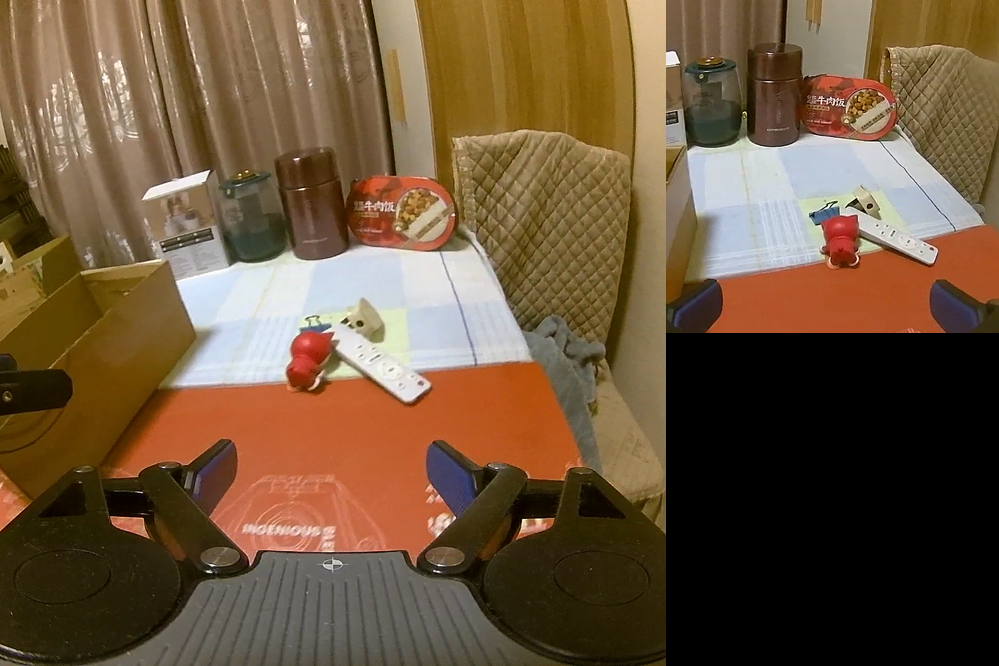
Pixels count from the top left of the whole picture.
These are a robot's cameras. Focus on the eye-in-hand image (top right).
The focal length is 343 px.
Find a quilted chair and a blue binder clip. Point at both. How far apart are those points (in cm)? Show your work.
Quilted chair: pixel (946, 110), depth ≈ 85.2 cm
Blue binder clip: pixel (819, 215), depth ≈ 49.4 cm
Gap across the image ≈ 41.7 cm
Depth gap = 85.2 - 49.4 = 35.8 cm
Total distance = sqrt(gap across the image^2 + depth gap^2) = sqrt(41.7^2 + 35.8^2) = 55.0 cm
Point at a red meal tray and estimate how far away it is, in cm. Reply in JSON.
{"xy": [849, 106], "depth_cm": 70.0}
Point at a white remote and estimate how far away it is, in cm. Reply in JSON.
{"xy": [898, 240], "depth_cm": 45.9}
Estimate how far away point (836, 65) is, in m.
0.950
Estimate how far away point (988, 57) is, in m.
0.881
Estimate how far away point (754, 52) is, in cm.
58.5
